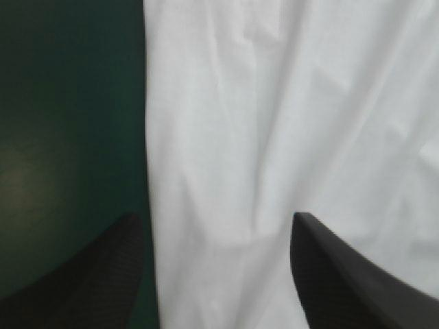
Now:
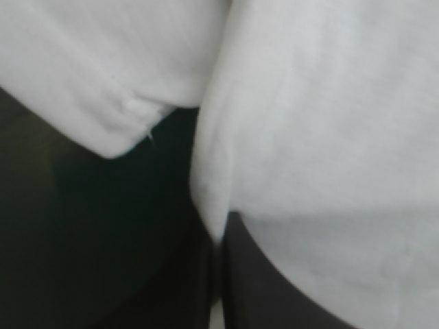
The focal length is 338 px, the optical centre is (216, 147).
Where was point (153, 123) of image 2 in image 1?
out of view
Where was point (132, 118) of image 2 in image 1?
out of view
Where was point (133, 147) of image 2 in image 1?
out of view
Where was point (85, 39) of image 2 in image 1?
out of view
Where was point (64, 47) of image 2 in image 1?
out of view
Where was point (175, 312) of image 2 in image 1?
on the gripper
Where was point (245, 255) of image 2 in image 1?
on the gripper
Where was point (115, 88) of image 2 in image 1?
out of view
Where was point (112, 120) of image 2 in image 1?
out of view
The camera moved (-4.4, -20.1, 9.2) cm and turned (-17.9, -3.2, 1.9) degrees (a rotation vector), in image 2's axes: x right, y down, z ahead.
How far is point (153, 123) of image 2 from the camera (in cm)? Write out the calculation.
Match in image 1: out of view, so can't triangulate
Depth ≈ 10.9 cm
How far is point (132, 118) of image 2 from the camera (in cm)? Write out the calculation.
Match in image 1: out of view, so can't triangulate
Depth ≈ 10.7 cm
